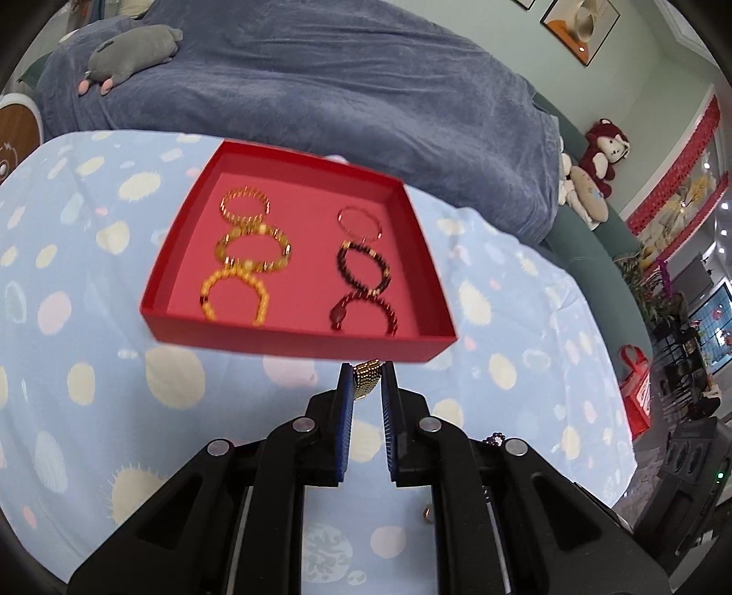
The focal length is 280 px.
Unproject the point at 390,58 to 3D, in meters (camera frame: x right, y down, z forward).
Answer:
(0.099, -0.985, 0.850)

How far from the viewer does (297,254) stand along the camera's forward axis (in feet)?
0.90

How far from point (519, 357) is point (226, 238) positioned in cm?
36.4

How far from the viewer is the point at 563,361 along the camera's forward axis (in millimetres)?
355

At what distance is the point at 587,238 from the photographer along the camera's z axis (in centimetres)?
107.8

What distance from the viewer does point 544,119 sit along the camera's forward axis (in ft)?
3.39

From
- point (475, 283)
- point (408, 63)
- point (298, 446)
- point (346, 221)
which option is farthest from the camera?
point (408, 63)

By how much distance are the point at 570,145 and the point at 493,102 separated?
0.87 m

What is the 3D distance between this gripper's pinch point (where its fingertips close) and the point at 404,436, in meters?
0.06

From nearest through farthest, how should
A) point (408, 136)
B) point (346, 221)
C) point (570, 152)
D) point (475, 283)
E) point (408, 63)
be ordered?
point (346, 221)
point (475, 283)
point (408, 136)
point (408, 63)
point (570, 152)

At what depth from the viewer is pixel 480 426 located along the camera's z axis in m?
0.24

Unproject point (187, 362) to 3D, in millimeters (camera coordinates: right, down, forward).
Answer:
(-133, 48, 175)

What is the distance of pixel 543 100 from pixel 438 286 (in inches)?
71.75

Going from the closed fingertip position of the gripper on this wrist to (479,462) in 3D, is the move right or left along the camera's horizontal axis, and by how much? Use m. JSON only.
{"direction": "right", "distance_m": 0.033}

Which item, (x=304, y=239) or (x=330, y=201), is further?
(x=330, y=201)

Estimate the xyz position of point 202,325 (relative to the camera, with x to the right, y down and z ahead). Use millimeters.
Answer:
(-104, 17, 156)

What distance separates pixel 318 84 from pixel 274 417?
1.04 meters

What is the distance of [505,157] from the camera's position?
103.2 cm

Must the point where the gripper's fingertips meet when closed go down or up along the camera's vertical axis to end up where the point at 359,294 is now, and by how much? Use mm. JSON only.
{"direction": "up", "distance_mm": 38}

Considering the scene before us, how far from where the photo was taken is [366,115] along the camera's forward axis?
75.2 centimetres

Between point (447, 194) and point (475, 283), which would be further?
point (447, 194)

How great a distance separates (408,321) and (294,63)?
110.6cm

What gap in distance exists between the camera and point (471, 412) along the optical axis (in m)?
0.24

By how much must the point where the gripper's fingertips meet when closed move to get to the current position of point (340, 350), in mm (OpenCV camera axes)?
(-19, 5, 77)

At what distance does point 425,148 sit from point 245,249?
77.3cm

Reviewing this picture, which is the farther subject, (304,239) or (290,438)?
(304,239)

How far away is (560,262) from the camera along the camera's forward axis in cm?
95.3
